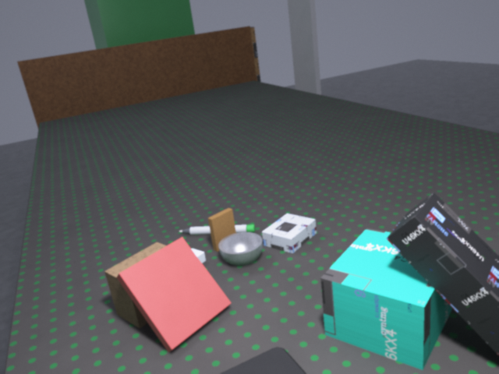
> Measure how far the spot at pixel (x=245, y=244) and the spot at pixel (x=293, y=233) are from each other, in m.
0.069
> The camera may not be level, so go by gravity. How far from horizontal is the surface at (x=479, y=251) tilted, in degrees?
43
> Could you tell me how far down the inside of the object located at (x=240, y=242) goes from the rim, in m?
0.023
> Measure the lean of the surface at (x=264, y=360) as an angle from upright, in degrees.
90
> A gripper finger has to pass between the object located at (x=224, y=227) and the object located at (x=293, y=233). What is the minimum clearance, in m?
0.045
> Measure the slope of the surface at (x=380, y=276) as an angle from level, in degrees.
0
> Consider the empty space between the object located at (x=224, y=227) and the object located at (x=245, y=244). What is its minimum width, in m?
0.014
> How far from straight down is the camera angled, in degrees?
68
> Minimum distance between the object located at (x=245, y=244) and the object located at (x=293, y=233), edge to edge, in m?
0.012
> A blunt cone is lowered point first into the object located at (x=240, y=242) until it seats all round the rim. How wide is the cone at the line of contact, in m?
0.051
